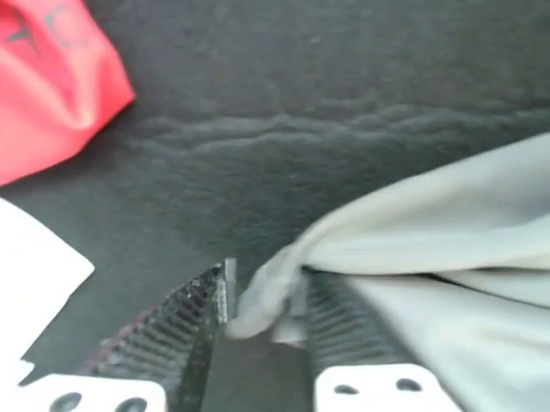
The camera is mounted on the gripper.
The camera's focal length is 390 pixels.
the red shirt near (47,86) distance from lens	5.6 in.
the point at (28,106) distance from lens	5.6 in.
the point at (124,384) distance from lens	2.8 in.
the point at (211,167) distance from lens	6.0 in.
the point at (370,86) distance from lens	5.4 in.
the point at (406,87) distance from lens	5.3 in.
